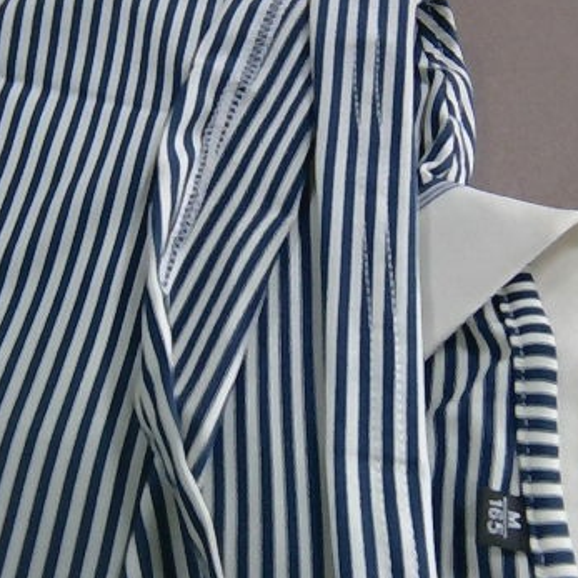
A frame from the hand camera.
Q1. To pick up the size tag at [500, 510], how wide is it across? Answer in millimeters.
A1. 12 mm

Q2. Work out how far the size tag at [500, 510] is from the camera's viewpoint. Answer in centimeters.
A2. 19.1 cm

